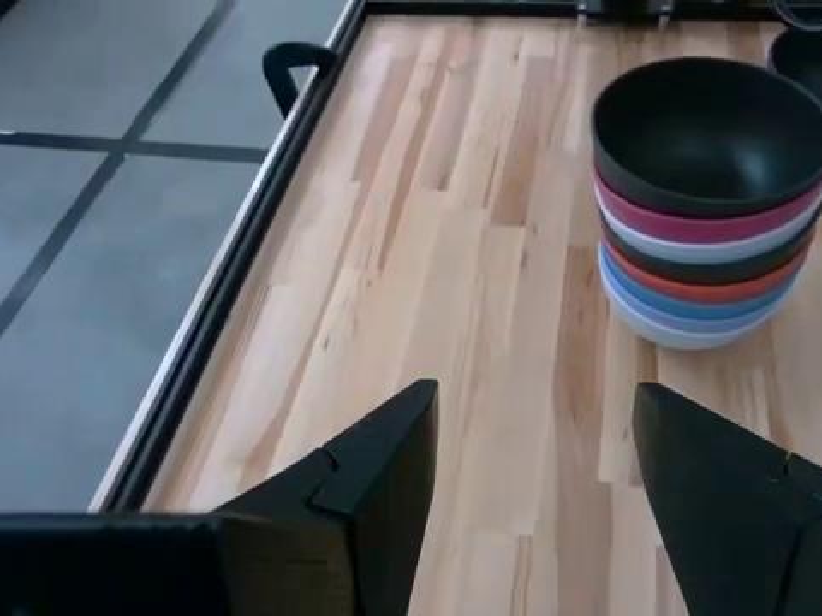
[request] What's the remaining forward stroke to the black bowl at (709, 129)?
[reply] 335 millimetres.
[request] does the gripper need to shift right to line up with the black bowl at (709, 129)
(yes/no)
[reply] Yes.
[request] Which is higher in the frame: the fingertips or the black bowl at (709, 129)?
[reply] The black bowl at (709, 129).
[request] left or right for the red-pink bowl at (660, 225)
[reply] Right.
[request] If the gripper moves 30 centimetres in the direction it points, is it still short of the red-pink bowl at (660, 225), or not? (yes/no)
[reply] No.
